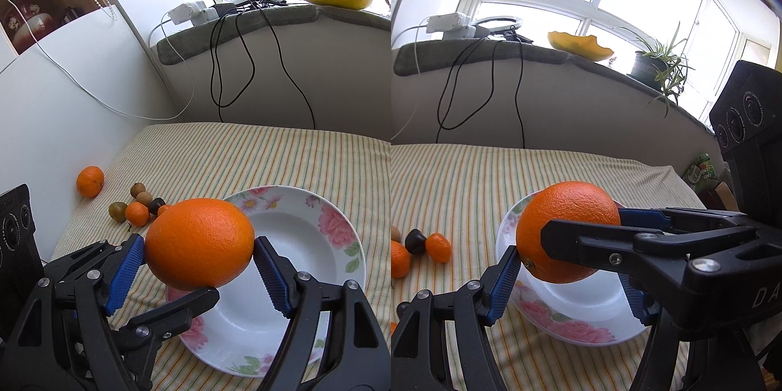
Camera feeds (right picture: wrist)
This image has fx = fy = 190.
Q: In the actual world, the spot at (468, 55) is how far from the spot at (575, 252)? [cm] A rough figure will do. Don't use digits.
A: forty-three centimetres
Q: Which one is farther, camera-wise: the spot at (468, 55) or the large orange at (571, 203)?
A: the spot at (468, 55)
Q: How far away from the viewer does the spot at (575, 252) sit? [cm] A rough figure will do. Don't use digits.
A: seven centimetres
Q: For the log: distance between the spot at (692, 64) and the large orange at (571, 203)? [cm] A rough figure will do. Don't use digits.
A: one hundred ninety-three centimetres
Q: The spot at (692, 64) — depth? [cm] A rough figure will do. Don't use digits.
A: one hundred twenty centimetres
